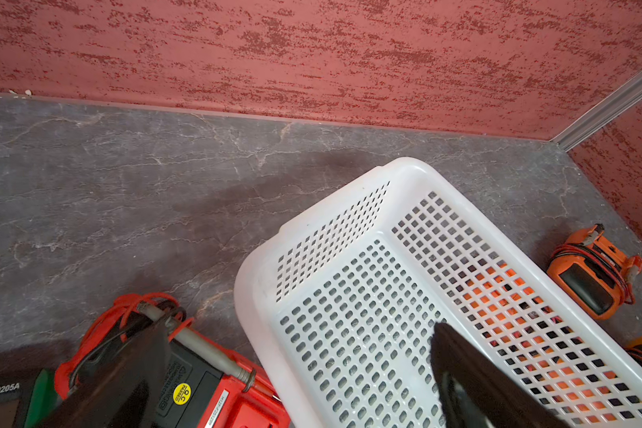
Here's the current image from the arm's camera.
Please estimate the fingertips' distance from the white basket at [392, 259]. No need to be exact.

around 12 in

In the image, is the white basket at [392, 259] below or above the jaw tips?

above

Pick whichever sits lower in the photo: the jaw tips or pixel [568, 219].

the jaw tips

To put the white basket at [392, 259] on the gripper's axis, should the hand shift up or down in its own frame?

down

